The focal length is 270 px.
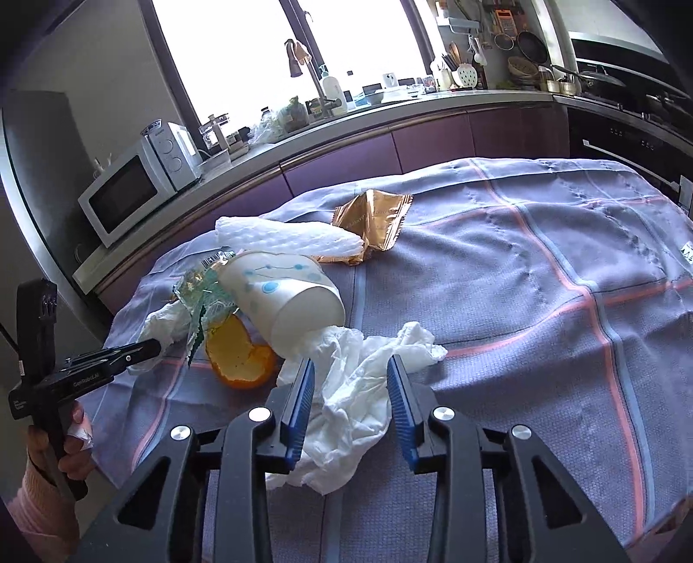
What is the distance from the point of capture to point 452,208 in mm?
256

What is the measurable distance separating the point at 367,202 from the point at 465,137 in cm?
81.2

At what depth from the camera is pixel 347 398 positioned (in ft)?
0.375

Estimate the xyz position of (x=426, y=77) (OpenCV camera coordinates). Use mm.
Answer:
(461, -1318, 1107)

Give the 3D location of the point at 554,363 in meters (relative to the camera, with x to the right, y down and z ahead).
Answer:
(0.111, 0.034, 0.109)

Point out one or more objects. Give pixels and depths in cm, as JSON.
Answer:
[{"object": "tablecloth", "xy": [520, 269], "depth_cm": 17.0}]

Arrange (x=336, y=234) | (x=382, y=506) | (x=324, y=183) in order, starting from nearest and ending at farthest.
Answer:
(x=382, y=506) → (x=336, y=234) → (x=324, y=183)

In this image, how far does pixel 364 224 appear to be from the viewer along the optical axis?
9.32 inches

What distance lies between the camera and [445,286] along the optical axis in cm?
18.5

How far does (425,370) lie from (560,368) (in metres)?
0.080

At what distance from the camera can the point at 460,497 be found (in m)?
0.044

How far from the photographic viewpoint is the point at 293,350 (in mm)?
149

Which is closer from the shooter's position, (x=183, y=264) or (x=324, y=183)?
(x=183, y=264)

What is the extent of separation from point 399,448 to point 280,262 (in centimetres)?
14.5

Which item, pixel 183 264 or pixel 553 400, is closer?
pixel 553 400

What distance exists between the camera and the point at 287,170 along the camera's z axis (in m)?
0.636

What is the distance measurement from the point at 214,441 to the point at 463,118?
3.377ft

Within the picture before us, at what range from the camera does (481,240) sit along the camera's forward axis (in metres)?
0.206
